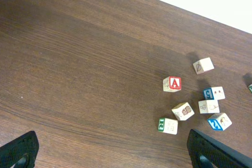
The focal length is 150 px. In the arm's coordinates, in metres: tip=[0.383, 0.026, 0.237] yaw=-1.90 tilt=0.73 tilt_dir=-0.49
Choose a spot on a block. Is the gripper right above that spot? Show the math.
Block: pixel (172, 83)
Going straight down, the gripper lands at: (96, 129)
Error right in the picture ≈ 0.171 m
Error up in the picture ≈ 0.104 m
Picture right, in the arm's axes = (cos(yaw), sin(yaw)) = (cos(-1.90), sin(-1.90)) = (-0.323, -0.946)
Picture up, in the arm's axes = (-sin(yaw), cos(yaw)) = (0.946, -0.323)
Move = error right * picture right + error up * picture up = 0.171 * (-0.323, -0.946) + 0.104 * (0.946, -0.323) = (0.043, -0.195) m
Goal = tip + move = (0.383, 0.026) + (0.043, -0.195) = (0.426, -0.169) m
Length of the move = sqrt(0.043^2 + (-0.195)^2) = 0.200 m
Lined up (within 0.02 m)? 0.200 >= 0.02, so no
